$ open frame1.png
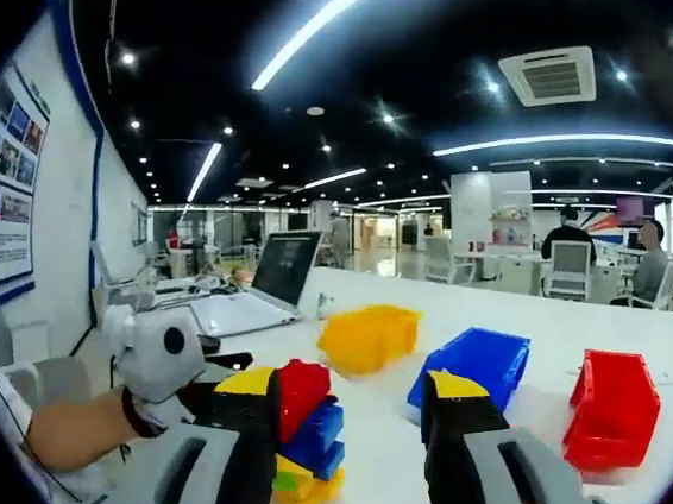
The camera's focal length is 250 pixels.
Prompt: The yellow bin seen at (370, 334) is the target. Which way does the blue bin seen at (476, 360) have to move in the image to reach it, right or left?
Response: Left

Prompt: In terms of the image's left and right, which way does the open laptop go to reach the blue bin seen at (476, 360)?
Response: Right

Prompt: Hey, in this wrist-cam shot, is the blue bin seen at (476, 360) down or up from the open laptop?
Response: Down

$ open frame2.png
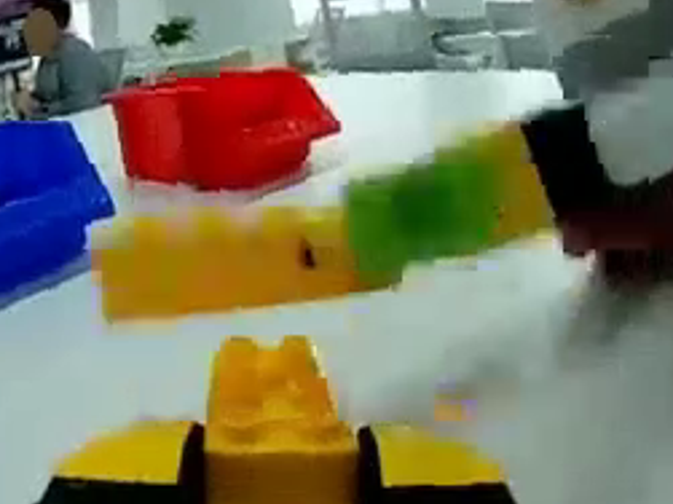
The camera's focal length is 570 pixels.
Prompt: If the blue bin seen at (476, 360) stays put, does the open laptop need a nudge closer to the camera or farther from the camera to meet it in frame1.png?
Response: Closer

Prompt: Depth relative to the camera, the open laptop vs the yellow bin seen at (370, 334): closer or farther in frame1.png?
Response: Farther

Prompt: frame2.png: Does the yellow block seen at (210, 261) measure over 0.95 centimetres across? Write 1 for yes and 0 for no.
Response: 1

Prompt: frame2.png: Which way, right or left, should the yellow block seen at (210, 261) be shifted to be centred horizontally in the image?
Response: Right

